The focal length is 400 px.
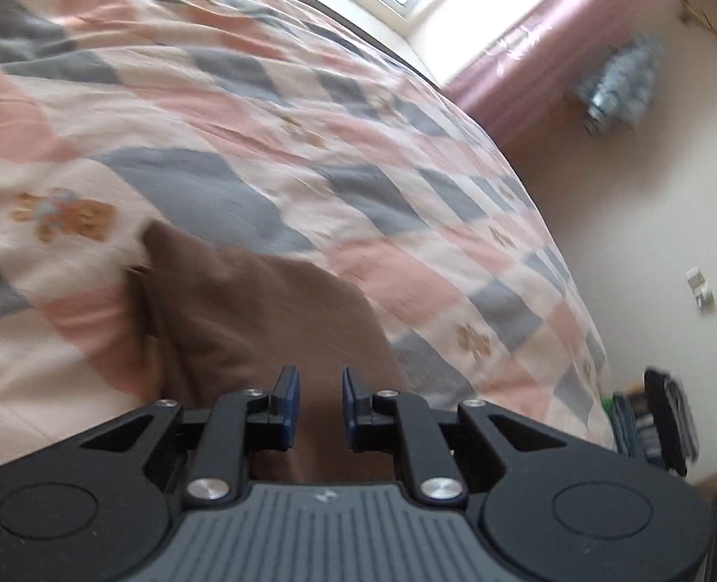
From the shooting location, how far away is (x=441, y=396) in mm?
418

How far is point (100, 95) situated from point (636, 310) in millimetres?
2208

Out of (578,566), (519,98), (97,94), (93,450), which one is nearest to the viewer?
(578,566)

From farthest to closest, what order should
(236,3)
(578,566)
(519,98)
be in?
(519,98), (236,3), (578,566)

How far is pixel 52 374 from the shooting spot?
175 mm

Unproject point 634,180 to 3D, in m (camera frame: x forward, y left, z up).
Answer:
(1.765, -1.544, 0.588)

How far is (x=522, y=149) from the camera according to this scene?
2.215 m

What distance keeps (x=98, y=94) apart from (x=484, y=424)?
0.413 m

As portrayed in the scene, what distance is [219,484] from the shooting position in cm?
6.0

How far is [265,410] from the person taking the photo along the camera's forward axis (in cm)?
10.2

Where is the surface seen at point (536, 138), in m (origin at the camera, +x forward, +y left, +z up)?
(2.129, -1.098, 0.907)

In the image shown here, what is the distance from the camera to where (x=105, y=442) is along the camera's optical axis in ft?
0.224

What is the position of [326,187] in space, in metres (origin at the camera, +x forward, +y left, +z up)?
(0.481, 0.038, 0.128)

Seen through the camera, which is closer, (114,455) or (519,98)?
(114,455)

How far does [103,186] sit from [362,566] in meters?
0.296

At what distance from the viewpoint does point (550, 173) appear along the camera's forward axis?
2.186 metres

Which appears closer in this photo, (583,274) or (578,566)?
(578,566)

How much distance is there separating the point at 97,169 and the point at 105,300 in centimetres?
11.1

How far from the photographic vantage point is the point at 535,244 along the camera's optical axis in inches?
37.11

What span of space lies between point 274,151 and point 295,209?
8.8cm

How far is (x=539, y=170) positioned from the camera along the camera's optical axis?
7.345ft

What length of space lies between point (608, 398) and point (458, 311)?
677 millimetres

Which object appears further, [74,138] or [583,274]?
[583,274]
